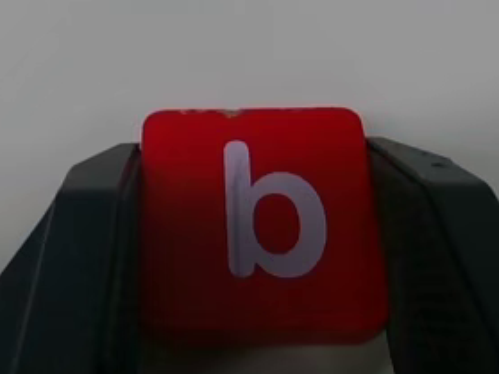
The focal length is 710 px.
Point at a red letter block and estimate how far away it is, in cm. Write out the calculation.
Location: (263, 217)
Edges: (261, 110), (265, 345)
Span in the image = √((265 − 261)² + (345 − 110)²) = 235 px
Actual span ≈ 3.0 cm
Distance from the camera = focal length × actual span / span in the image = 710 × 3.0 / 235 = 9.1 cm
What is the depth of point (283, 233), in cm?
8.9
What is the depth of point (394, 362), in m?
0.08
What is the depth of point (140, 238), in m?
0.09
